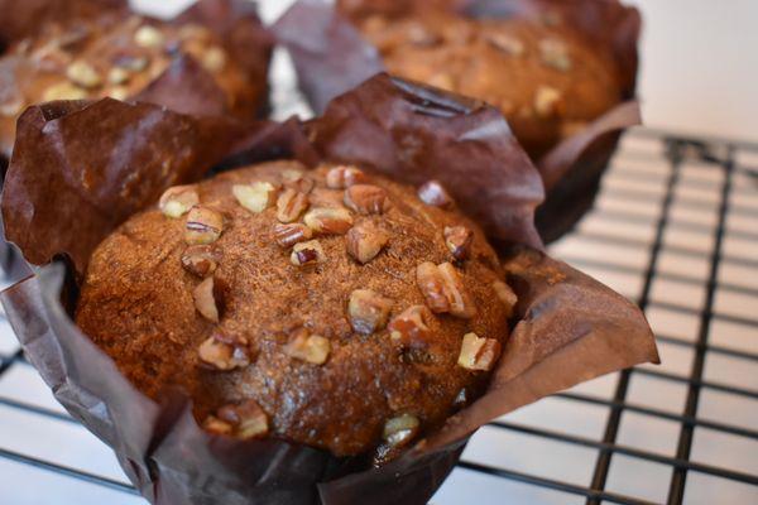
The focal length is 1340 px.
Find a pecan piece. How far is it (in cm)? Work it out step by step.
Position in the image: (444, 289)
Edges: (420, 265), (470, 317)
Size in the image = sqrt((470 - 420)^2 + (317 - 265)^2) = 72 px
True size: about 1.3 cm
Depth = focal length * true size / size in the image = 1340 * 1.3 / 72 = 24.2 cm
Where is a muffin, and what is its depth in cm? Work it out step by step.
Position in the image: (303, 304)
Edges: (84, 285), (508, 323)
Size in the image = sqrt((508 - 84)^2 + (323 - 285)^2) = 426 px
True size: about 7.6 cm
Depth = focal length * true size / size in the image = 1340 * 7.6 / 426 = 23.9 cm
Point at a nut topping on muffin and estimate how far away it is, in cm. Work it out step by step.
Position in the image: (239, 421)
Edges: (204, 422), (267, 419)
Size in the image = sqrt((267 - 204)^2 + (422 - 419)^2) = 63 px
True size: about 1.1 cm
Depth = focal length * true size / size in the image = 1340 * 1.1 / 63 = 23.4 cm
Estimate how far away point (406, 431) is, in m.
0.232
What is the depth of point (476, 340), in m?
0.242
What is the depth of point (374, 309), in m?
0.234
